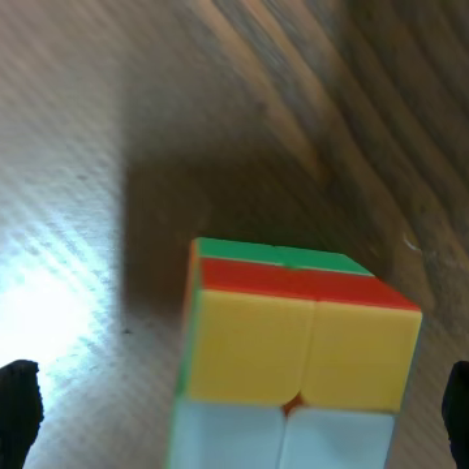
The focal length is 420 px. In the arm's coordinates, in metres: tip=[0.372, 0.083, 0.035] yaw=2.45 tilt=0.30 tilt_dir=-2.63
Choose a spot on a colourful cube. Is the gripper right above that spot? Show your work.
Colourful cube: pixel (304, 330)
Going straight down, the gripper lands at: (232, 385)
Offset right in the picture ≈ 0.014 m
Offset up in the picture ≈ 0.016 m
Picture right, in the arm's axes = (cos(yaw), sin(yaw)) = (cos(2.45), sin(2.45)) = (-0.770, 0.638)
Picture up, in the arm's axes = (-sin(yaw), cos(yaw)) = (-0.638, -0.770)
Move = offset right × picture right + offset up × picture up = 0.014 × (-0.770, 0.638) + 0.016 × (-0.638, -0.770) = (-0.021, -0.003) m
Target = tip + move = (0.372, 0.083) + (-0.021, -0.003) = (0.351, 0.080) m
Length of the move = √((-0.021)² + (-0.003)²) = 0.021 m
Lined up (within 0.02 m)? 0.021 ≥ 0.02, so no
